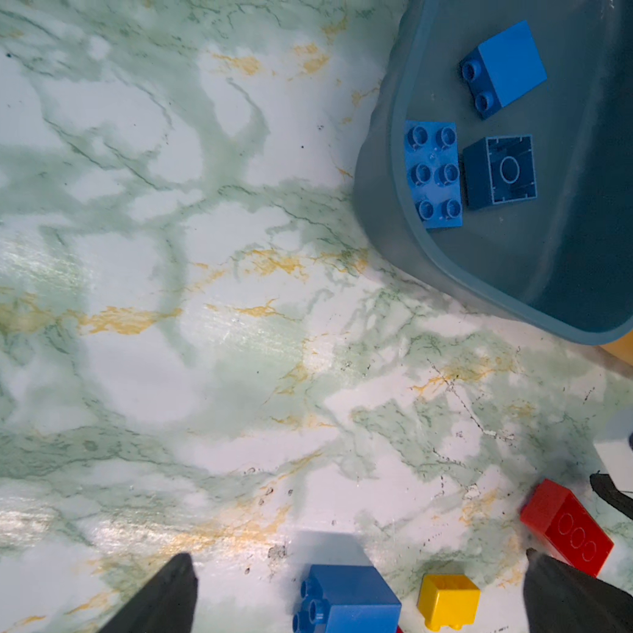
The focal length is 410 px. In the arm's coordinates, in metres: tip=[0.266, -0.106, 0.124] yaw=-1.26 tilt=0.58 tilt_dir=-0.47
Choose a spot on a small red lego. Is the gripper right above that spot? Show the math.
Small red lego: at (558, 519)
Going straight down, the gripper lands at: (251, 439)
Gap right in the picture ≈ 0.183 m
Gap up in the picture ≈ -0.064 m
Picture right, in the arm's axes = (cos(yaw), sin(yaw)) = (cos(-1.26), sin(-1.26)) = (0.306, -0.952)
Picture up, in the arm's axes = (-sin(yaw), cos(yaw)) = (0.952, 0.306)
Move = gap right * picture right + gap up * picture up = 0.183 * (0.306, -0.952) + (-0.064) * (0.952, 0.306) = (-0.005, -0.194) m
Target = tip + move = (0.266, -0.106) + (-0.005, -0.194) = (0.261, -0.300) m
Distance to move = sqrt((-0.005)^2 + (-0.194)^2) = 0.194 m
Lined up (within 0.02 m)? 0.194 >= 0.02, so no
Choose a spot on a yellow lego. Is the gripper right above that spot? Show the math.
Yellow lego: at (448, 600)
Going straight down, the gripper lands at: (251, 439)
Gap right in the picture ≈ 0.106 m
Gap up in the picture ≈ -0.097 m
Picture right, in the arm's axes = (cos(yaw), sin(yaw)) = (cos(-1.26), sin(-1.26)) = (0.306, -0.952)
Picture up, in the arm's axes = (-sin(yaw), cos(yaw)) = (0.952, 0.306)
Move = gap right * picture right + gap up * picture up = 0.106 * (0.306, -0.952) + (-0.097) * (0.952, 0.306) = (-0.060, -0.131) m
Target = tip + move = (0.266, -0.106) + (-0.060, -0.131) = (0.206, -0.237) m
Distance to move = sqrt((-0.060)^2 + (-0.131)^2) = 0.144 m
Lined up (within 0.02 m)? 0.144 >= 0.02, so no
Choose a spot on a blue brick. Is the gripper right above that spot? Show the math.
Blue brick: at (350, 608)
Going straight down, the gripper lands at: (251, 439)
Gap right in the picture ≈ 0.038 m
Gap up in the picture ≈ -0.072 m
Picture right, in the arm's axes = (cos(yaw), sin(yaw)) = (cos(-1.26), sin(-1.26)) = (0.306, -0.952)
Picture up, in the arm's axes = (-sin(yaw), cos(yaw)) = (0.952, 0.306)
Move = gap right * picture right + gap up * picture up = 0.038 * (0.306, -0.952) + (-0.072) * (0.952, 0.306) = (-0.057, -0.058) m
Target = tip + move = (0.266, -0.106) + (-0.057, -0.058) = (0.209, -0.164) m
Distance to move = sqrt((-0.057)^2 + (-0.058)^2) = 0.081 m
Lined up (within 0.02 m)? 0.081 >= 0.02, so no
